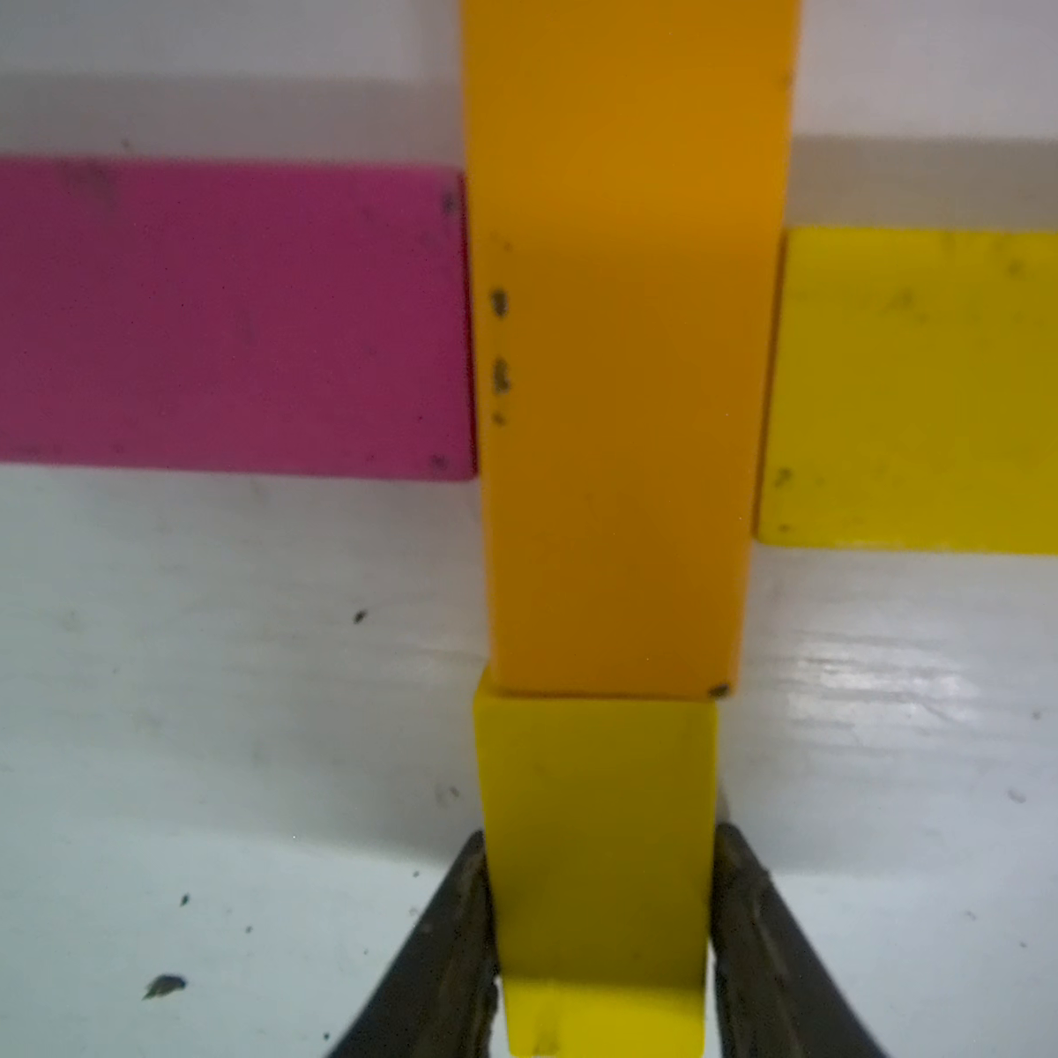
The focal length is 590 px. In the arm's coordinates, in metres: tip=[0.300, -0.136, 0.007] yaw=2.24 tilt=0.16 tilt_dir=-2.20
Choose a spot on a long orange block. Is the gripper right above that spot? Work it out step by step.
Long orange block: pixel (623, 367)
Spot straight below the gripper: (607, 857)
Offset right in the image ~ 0.003 m
Offset up in the image ~ 0.073 m
Image right, in the arm's axes = (cos(yaw), sin(yaw)) = (cos(2.24), sin(2.24)) = (-0.620, 0.784)
Image up, in the arm's axes = (-sin(yaw), cos(yaw)) = (-0.784, -0.620)
Move = offset right * image right + offset up * image up = 0.003 * (-0.620, 0.784) + 0.073 * (-0.784, -0.620) = (-0.059, -0.043) m
Target = tip + move = (0.300, -0.136) + (-0.059, -0.043) = (0.241, -0.179) m
Length of the move = sqrt((-0.059)**2 + (-0.043)**2) = 0.073 m
Lined up (within 0.02 m)? 0.073 >= 0.02, so no
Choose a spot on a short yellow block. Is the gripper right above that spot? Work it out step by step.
Short yellow block: pixel (600, 826)
Spot straight below the gripper: (607, 857)
Offset right in the image ~ 0.001 m
Offset up in the image ~ 0.019 m
Image right, in the arm's axes = (cos(yaw), sin(yaw)) = (cos(2.24), sin(2.24)) = (-0.620, 0.784)
Image up, in the arm's axes = (-sin(yaw), cos(yaw)) = (-0.784, -0.620)
Move = offset right * image right + offset up * image up = 0.001 * (-0.620, 0.784) + 0.019 * (-0.784, -0.620) = (-0.016, -0.011) m
Target = tip + move = (0.300, -0.136) + (-0.016, -0.011) = (0.284, -0.147) m
Length of the move = sqrt((-0.016)**2 + (-0.011)**2) = 0.019 m
Lined up (within 0.02 m)? 0.019 < 0.02, so yes
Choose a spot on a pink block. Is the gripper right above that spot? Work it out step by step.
Pink block: pixel (172, 316)
Spot straight below the gripper: (607, 857)
Offset right in the image ~ -0.042 m
Offset up in the image ~ 0.078 m
Image right, in the arm's axes = (cos(yaw), sin(yaw)) = (cos(2.24), sin(2.24)) = (-0.620, 0.784)
Image up, in the arm's axes = (-sin(yaw), cos(yaw)) = (-0.784, -0.620)
Move = offset right * image right + offset up * image up = -0.042 * (-0.620, 0.784) + 0.078 * (-0.784, -0.620) = (-0.035, -0.081) m
Target = tip + move = (0.300, -0.136) + (-0.035, -0.081) = (0.265, -0.217) m
Length of the move = sqrt((-0.035)**2 + (-0.081)**2) = 0.088 m
Lined up (within 0.02 m)? 0.088 >= 0.02, so no
